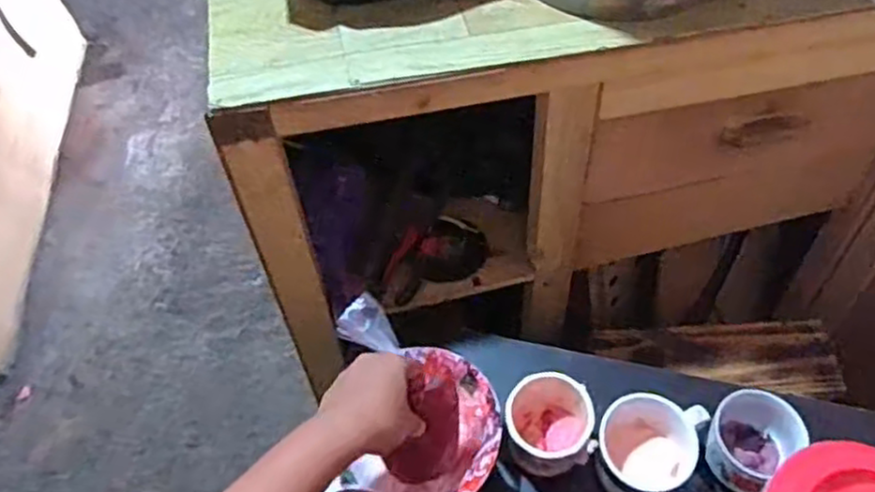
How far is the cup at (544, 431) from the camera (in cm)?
65.1
